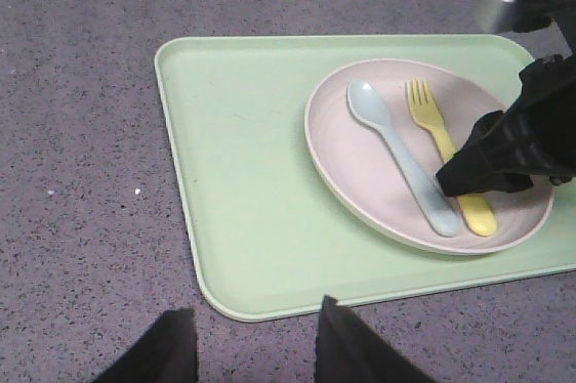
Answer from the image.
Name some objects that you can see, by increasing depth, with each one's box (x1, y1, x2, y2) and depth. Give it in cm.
1. light blue spoon: [347, 80, 461, 237], 42.7 cm
2. yellow fork: [406, 79, 498, 237], 44.0 cm

